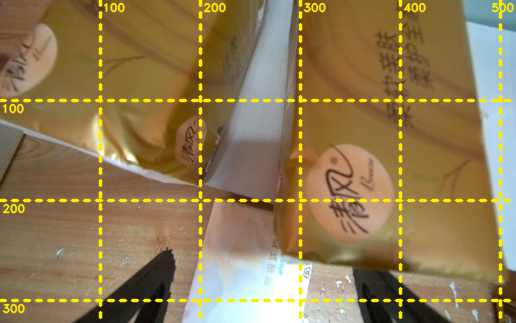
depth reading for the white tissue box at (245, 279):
13.3 centimetres
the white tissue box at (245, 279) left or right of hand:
left
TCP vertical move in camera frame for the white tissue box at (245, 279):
down
